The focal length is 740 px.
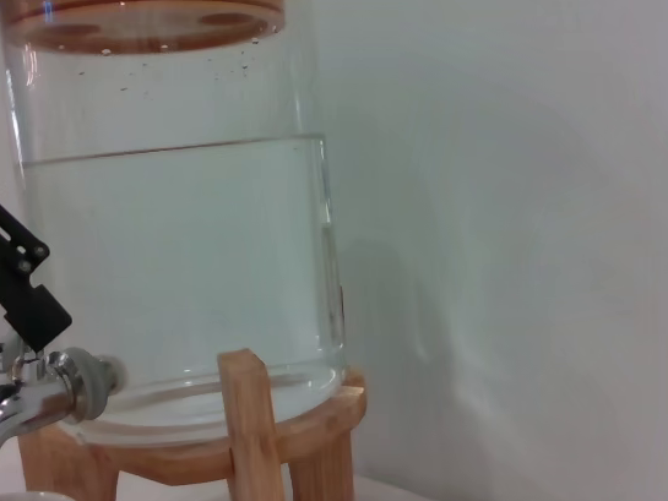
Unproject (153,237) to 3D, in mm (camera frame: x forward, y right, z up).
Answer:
(319, -77, 6)

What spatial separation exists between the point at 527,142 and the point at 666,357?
129 mm

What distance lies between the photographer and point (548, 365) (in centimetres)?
41.8

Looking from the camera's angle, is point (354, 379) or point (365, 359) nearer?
point (354, 379)

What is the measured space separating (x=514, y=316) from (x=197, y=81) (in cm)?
22.3

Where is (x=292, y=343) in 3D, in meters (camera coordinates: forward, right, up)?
(0.344, -0.019, -0.043)

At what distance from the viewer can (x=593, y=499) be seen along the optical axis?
1.362 ft

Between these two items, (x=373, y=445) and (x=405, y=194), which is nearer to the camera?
(x=405, y=194)

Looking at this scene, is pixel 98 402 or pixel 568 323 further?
pixel 568 323

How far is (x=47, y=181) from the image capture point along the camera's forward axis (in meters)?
0.323

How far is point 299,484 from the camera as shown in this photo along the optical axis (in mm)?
457

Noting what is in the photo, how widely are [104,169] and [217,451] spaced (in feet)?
0.422

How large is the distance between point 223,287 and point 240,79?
0.304ft

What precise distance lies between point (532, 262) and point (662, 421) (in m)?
0.103

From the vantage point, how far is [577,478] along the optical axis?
41.9 cm

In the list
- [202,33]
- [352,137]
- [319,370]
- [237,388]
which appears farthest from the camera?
[352,137]

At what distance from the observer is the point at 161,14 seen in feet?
1.012

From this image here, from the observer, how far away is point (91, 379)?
0.323 meters

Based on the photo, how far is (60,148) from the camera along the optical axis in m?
0.318

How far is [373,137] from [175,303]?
0.641 feet

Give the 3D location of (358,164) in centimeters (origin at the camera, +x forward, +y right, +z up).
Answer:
(48.0, 1.6, 5.6)

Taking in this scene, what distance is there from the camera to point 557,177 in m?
0.393

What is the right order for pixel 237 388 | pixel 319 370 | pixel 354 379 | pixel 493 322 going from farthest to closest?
1. pixel 493 322
2. pixel 354 379
3. pixel 319 370
4. pixel 237 388
